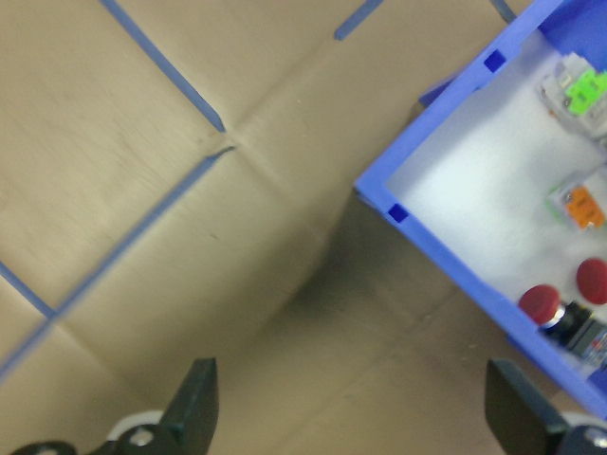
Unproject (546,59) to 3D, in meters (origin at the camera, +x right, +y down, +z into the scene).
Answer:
(0.198, -0.140, 0.362)

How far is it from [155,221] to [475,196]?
0.924 ft

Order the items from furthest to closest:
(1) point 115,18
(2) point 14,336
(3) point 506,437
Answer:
(2) point 14,336 > (1) point 115,18 > (3) point 506,437

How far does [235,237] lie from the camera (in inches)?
15.55

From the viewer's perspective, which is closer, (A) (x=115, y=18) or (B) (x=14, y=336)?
(A) (x=115, y=18)

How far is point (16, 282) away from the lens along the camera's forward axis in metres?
0.404

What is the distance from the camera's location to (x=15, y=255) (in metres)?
0.401

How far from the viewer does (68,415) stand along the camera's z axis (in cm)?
42.3

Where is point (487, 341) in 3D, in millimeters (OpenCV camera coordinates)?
(166, 105, 406)

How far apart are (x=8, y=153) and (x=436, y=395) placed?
448mm

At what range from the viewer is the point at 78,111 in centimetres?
38.0

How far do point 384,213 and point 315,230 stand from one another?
0.151 meters

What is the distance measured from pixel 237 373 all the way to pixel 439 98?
30.5cm

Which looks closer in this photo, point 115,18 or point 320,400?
point 115,18

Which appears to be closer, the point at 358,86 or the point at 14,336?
the point at 358,86

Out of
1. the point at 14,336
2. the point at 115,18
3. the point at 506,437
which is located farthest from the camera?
the point at 14,336

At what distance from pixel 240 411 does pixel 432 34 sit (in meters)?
0.382

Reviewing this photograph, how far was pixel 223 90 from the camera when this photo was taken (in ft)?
1.234

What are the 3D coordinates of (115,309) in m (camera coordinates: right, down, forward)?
(-0.178, 0.076, 0.406)

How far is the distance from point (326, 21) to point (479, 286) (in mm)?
249

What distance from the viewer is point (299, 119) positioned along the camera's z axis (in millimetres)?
379

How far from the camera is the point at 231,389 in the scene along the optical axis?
41.7 cm

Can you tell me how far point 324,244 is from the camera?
1.296 ft
